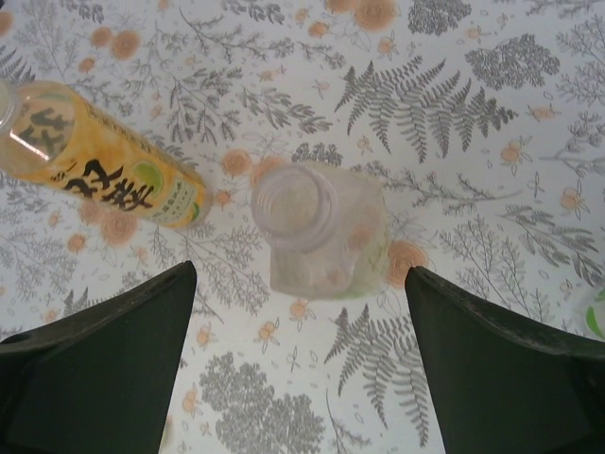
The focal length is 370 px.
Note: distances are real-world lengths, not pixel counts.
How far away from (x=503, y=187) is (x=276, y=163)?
0.202 meters

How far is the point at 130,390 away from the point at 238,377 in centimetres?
25.2

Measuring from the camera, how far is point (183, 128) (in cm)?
39.7

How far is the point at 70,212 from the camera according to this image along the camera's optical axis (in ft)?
1.351

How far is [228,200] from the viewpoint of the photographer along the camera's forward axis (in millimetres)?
367

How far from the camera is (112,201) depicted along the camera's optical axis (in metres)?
0.266

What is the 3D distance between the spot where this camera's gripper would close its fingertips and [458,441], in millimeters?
77

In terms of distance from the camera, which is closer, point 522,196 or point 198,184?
point 522,196

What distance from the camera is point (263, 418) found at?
1.040 feet

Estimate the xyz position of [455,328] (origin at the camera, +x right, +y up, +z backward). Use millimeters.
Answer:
(41, -28, -101)

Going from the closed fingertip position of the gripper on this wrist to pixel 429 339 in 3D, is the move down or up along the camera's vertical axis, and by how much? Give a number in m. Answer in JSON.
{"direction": "down", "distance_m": 0.018}

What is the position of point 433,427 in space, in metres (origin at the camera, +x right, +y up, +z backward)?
(0.100, -0.156, -0.285)

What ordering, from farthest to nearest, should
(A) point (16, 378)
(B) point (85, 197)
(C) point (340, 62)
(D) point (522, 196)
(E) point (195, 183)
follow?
(C) point (340, 62) → (E) point (195, 183) → (D) point (522, 196) → (B) point (85, 197) → (A) point (16, 378)

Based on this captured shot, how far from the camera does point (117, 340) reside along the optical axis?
8.8 centimetres

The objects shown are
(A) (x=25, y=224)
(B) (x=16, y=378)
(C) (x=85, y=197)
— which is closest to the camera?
(B) (x=16, y=378)

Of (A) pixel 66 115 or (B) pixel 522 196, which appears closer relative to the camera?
(A) pixel 66 115

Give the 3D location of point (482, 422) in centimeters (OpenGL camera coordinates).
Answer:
(4.2, -4.6, -8.6)

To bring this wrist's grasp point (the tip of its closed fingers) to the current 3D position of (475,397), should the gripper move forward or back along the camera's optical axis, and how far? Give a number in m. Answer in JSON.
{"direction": "back", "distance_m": 0.059}

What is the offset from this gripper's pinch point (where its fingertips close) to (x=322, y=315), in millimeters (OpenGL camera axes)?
(18, -59, -173)

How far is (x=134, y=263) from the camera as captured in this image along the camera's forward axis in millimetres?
378

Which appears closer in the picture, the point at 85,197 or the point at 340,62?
the point at 85,197

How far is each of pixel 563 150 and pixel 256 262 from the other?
27.8 cm

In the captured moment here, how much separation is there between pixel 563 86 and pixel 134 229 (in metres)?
0.422

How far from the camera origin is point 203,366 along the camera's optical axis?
0.339 metres

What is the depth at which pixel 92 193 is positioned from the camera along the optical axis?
0.809 feet

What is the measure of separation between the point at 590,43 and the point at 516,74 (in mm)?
62

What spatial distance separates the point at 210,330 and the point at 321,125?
221 mm
